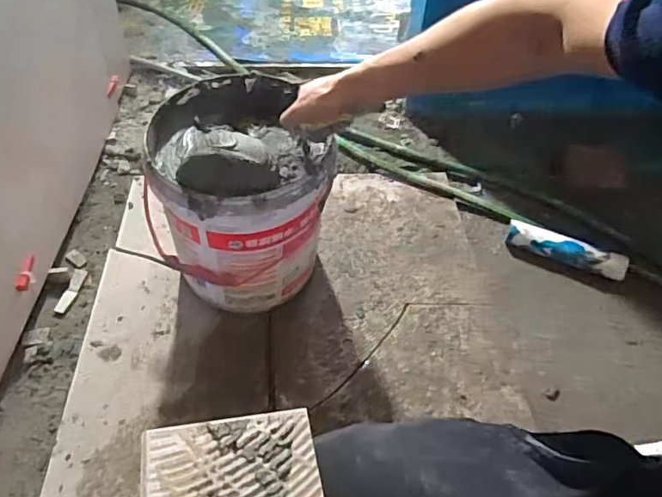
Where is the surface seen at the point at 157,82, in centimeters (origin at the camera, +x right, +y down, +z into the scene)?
(-49.5, -47.8, 137.3)

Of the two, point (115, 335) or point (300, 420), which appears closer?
point (300, 420)

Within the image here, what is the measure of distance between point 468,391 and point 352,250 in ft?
1.10

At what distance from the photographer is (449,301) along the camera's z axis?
1.06 metres

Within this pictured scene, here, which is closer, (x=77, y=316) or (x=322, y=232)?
(x=77, y=316)

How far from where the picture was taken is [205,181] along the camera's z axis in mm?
705

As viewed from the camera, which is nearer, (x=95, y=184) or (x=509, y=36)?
(x=509, y=36)

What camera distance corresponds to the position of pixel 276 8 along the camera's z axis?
1643 millimetres

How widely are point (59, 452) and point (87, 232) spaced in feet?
1.53

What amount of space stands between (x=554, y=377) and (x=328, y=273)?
1.376 ft

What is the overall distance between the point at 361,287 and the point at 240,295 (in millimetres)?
252

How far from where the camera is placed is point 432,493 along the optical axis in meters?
0.50

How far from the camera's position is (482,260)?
1132mm

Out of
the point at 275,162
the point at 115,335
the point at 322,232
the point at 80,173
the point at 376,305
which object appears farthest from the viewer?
the point at 80,173

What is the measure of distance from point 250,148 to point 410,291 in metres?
0.50

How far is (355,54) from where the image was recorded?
1.48 meters

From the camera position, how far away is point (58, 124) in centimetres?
124.0

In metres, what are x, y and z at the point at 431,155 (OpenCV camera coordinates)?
(0.242, -0.235, 1.308)

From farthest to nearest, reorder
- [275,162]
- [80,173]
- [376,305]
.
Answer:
[80,173], [376,305], [275,162]

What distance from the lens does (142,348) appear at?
0.93 metres

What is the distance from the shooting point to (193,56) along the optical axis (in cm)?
142.2

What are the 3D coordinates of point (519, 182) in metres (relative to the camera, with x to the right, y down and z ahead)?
(0.432, -0.161, 1.282)

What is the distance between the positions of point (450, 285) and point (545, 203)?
34.7cm
